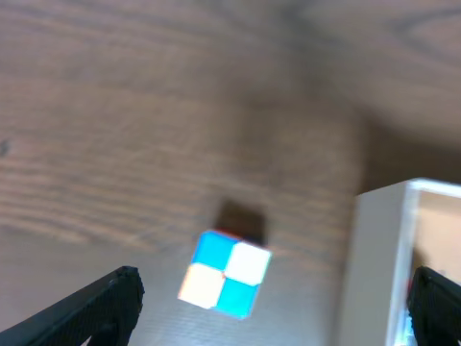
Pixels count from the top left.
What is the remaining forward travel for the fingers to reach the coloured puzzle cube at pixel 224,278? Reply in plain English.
Moving straight along its axis, the tool tip reaches the level of the coloured puzzle cube at pixel 224,278 after 3.8 inches.
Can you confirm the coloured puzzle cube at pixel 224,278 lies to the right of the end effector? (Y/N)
N
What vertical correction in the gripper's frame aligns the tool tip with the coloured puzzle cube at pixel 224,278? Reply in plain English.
For the arm to point straight at the coloured puzzle cube at pixel 224,278, its up/down shift in the tool frame is 3.7 inches down.
